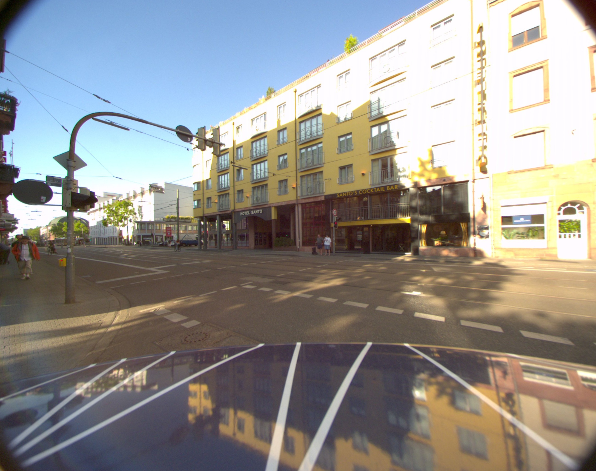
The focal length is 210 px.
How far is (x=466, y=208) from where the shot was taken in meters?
13.6

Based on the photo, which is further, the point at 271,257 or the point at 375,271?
the point at 271,257

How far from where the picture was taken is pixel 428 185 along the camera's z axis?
14.5 metres

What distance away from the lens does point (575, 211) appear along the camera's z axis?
1109 cm

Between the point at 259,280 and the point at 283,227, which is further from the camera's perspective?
the point at 283,227

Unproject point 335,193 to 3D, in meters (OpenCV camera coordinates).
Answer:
(3.23, -3.91, 18.55)

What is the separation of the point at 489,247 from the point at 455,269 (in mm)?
5164

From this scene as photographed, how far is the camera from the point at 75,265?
14775mm

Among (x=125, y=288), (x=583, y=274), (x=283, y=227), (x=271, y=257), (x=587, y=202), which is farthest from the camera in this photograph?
(x=283, y=227)

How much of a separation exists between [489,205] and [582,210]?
379 centimetres

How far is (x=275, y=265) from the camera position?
40.5 feet

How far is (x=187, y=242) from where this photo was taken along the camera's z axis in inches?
1656

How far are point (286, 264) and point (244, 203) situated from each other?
51.2 ft

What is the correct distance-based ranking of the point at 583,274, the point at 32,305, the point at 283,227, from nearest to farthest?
the point at 32,305 → the point at 583,274 → the point at 283,227

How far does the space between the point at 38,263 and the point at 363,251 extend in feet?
64.0

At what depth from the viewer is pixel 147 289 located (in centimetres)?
739

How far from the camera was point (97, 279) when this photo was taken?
378 inches

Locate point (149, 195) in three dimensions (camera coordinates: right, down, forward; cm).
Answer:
(-4448, -1268, 6225)

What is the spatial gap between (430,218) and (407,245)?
4.33 metres

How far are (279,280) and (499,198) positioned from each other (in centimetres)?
1406

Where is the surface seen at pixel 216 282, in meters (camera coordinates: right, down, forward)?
(-3.20, 1.71, 8.13)

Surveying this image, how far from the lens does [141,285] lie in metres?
7.99
